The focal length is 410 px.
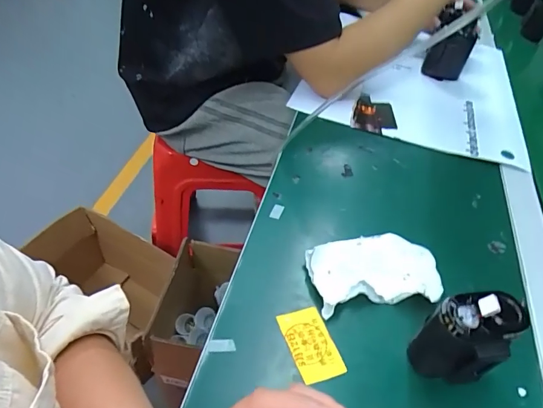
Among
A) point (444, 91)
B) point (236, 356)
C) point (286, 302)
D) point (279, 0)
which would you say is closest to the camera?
point (236, 356)

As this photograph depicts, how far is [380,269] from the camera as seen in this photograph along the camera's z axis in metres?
0.41

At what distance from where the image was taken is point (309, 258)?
413mm

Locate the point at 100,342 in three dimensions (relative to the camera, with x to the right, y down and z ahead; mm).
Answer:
(-144, 117, 343)

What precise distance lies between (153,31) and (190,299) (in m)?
0.58

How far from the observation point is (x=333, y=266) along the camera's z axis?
1.354 feet

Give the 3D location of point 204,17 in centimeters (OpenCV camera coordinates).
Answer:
(-11.1, -30.9, 67.8)

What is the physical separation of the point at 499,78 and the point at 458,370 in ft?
2.03

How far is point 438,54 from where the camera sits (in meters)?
0.68

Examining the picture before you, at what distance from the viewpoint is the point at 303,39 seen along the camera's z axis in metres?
0.61

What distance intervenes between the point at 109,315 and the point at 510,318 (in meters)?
0.32

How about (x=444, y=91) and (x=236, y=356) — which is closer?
(x=236, y=356)

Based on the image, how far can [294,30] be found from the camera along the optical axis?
60.0 centimetres

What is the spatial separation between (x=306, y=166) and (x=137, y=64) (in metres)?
0.46

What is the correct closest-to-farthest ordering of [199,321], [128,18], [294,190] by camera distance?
[294,190], [128,18], [199,321]

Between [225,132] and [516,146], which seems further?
[225,132]

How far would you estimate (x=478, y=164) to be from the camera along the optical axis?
1.869 feet

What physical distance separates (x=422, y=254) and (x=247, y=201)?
100.8cm

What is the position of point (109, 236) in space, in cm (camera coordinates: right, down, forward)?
(-45.8, 9.1, 115.2)

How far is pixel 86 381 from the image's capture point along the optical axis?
1.003 ft

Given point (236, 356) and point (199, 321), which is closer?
point (236, 356)

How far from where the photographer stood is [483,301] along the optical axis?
30.7 cm

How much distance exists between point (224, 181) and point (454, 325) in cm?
70.8
